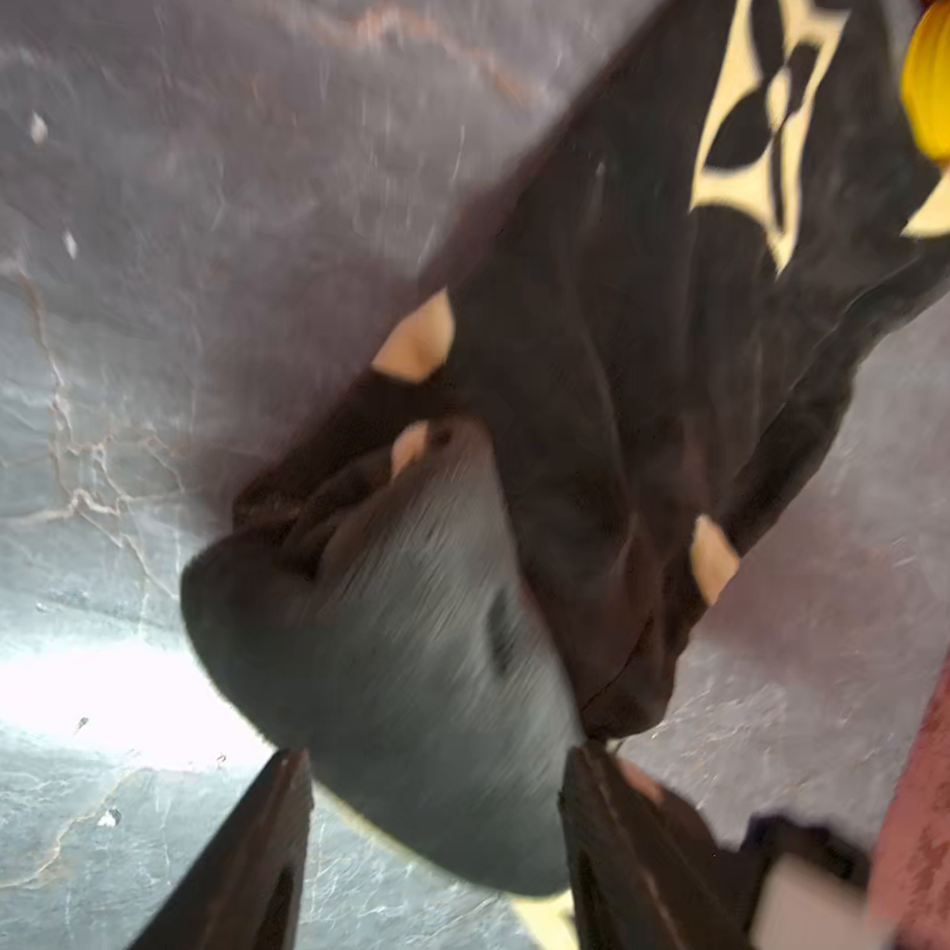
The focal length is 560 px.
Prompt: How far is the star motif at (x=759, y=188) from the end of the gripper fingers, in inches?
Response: The star motif at (x=759, y=188) lies roughly 12.8 inches from the fingertips.

